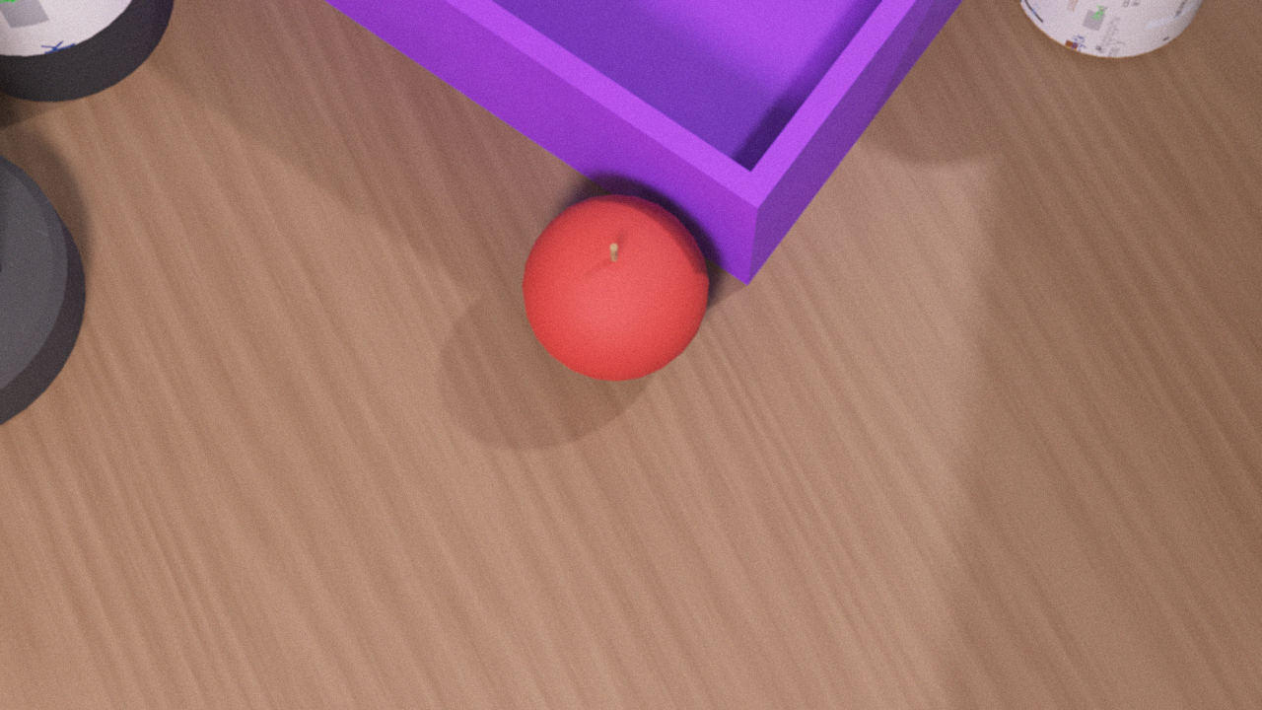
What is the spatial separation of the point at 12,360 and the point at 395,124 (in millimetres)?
165

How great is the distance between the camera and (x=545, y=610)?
0.769 metres

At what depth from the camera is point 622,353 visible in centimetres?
75.1

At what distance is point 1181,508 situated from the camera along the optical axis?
779 mm

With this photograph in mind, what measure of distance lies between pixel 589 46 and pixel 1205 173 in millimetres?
232

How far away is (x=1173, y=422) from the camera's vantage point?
31.03 inches

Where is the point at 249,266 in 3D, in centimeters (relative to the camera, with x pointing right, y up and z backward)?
(-13.8, 3.2, -80.9)

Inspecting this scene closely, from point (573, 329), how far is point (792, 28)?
16.3 cm

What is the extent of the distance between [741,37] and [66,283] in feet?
0.860

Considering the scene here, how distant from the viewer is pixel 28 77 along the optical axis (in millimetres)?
809

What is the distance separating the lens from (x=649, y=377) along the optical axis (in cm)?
79.5

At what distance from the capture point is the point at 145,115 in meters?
0.828

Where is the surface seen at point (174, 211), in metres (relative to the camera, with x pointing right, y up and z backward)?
(-0.167, 0.053, -0.816)

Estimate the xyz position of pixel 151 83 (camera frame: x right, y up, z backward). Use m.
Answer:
(-0.179, 0.102, -0.832)

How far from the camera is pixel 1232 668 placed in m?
0.761

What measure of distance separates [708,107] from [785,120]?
29 millimetres

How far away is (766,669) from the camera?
762 mm

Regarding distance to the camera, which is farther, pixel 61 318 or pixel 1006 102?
pixel 1006 102

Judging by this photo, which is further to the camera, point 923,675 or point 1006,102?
point 1006,102

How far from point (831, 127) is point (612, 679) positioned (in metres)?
0.203
